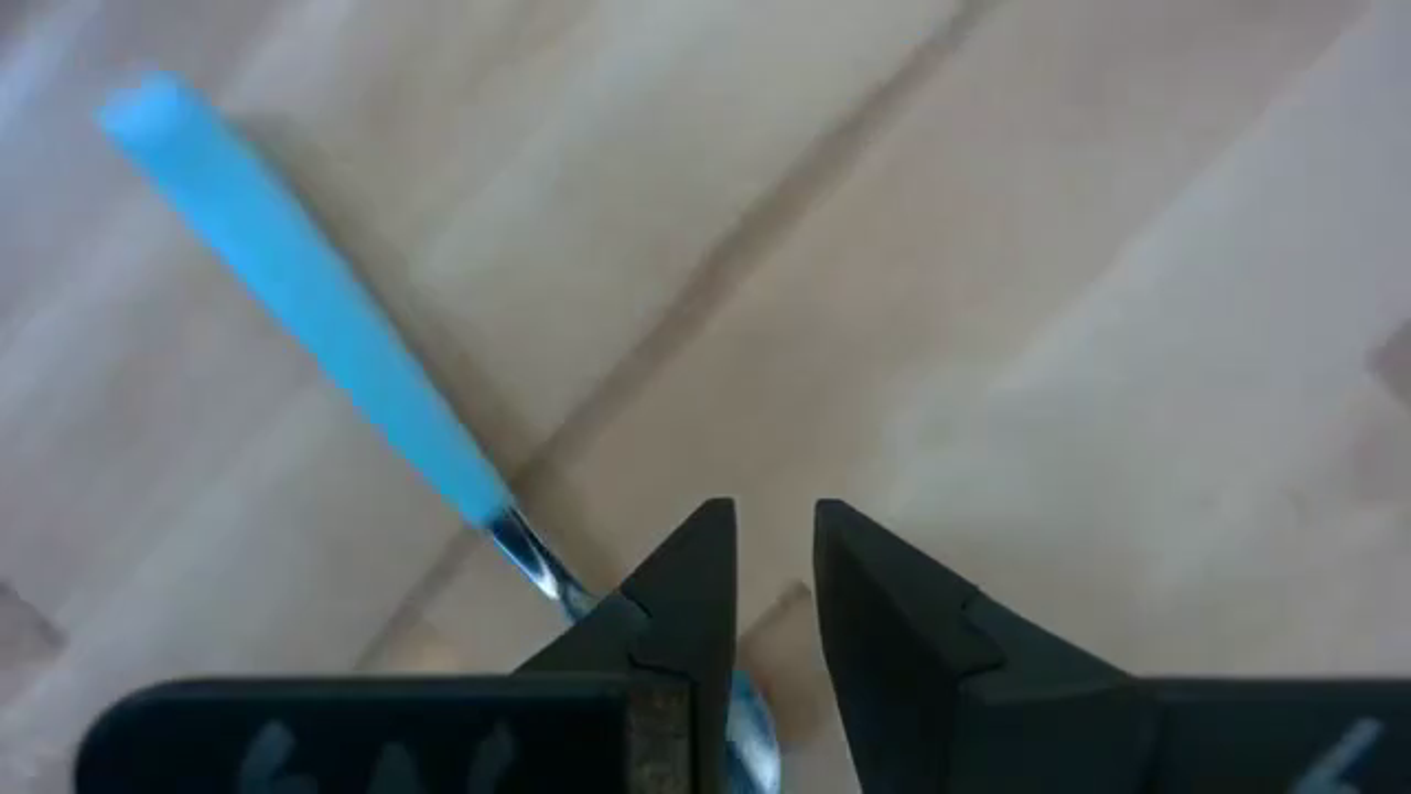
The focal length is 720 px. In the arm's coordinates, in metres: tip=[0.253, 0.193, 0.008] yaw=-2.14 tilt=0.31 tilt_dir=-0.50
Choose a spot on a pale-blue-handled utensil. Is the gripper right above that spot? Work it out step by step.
Pale-blue-handled utensil: at (311, 290)
Where the gripper would land: (771, 507)
Error right in the picture ≈ -0.078 m
Error up in the picture ≈ 0.038 m
Picture right, in the arm's axes = (cos(yaw), sin(yaw)) = (cos(-2.14), sin(-2.14)) = (-0.539, -0.842)
Picture up, in the arm's axes = (-sin(yaw), cos(yaw)) = (0.842, -0.539)
Move = error right · picture right + error up · picture up = -0.078 · (-0.539, -0.842) + 0.038 · (0.842, -0.539) = (0.074, 0.045) m
Target = tip + move = (0.253, 0.193) + (0.074, 0.045) = (0.327, 0.238) m
Length of the move = √(0.074² + 0.045²) = 0.087 m
Lined up (within 0.02 m)? 0.087 ≥ 0.02, so no
